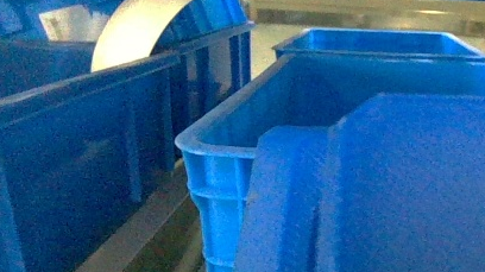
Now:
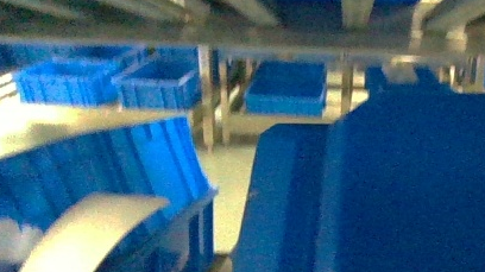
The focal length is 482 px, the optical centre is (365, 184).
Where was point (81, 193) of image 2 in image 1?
out of view
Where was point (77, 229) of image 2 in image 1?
[143, 3]
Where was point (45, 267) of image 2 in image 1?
[120, 31]
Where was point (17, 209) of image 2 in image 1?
out of view
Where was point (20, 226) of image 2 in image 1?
[91, 11]
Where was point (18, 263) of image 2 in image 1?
[92, 41]
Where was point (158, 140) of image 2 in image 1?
out of view
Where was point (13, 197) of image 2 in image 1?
out of view
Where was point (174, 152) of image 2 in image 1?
out of view
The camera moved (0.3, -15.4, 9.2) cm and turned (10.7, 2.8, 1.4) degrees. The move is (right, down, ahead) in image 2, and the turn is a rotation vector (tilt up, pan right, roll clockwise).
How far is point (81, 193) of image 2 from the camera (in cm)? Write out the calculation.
Match in image 1: out of view, so can't triangulate
Depth ≈ 58.0 cm
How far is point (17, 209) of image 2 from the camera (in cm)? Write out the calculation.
Match in image 1: out of view, so can't triangulate
Depth ≈ 56.6 cm
